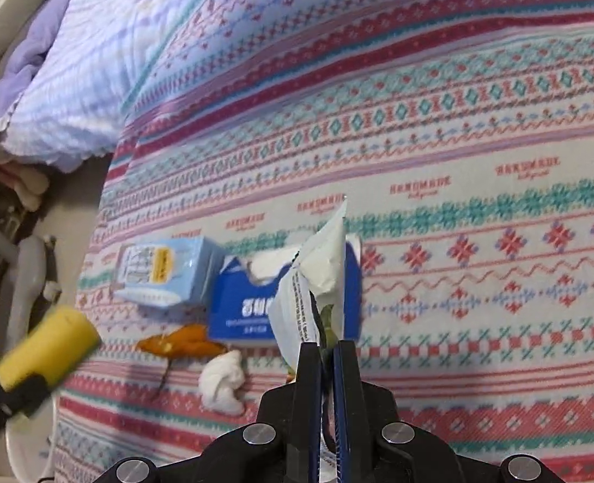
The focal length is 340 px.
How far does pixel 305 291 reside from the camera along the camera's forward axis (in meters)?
0.129

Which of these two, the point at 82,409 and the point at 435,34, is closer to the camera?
the point at 435,34

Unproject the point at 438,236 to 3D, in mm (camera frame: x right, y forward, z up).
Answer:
(92, 227, 3)

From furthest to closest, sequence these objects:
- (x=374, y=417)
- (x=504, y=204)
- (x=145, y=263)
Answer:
1. (x=145, y=263)
2. (x=504, y=204)
3. (x=374, y=417)

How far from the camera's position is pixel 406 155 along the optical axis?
0.265 m

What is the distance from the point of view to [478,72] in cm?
24.5

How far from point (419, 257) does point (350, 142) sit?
11.8 centimetres

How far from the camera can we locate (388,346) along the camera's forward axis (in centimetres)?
21.5

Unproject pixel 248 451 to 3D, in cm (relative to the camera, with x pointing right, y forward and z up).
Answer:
(-1.1, 6.7, -4.3)

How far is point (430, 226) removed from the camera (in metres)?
0.233

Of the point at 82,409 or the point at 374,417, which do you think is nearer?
the point at 374,417

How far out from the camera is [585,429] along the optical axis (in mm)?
130

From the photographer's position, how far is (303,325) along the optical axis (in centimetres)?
12.6

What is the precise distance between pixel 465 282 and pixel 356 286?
6.9cm

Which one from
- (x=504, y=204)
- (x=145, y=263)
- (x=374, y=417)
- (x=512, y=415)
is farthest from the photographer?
(x=145, y=263)

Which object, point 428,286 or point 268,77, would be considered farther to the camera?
point 268,77

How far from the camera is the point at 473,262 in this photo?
208 mm

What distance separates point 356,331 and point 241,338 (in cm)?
7.6

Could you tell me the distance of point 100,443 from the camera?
1.003 ft

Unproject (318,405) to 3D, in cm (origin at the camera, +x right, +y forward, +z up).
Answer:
(0.5, 8.4, -4.0)

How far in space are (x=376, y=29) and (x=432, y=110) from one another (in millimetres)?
80

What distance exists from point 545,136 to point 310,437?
0.247m

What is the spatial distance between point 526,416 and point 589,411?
0.038 meters
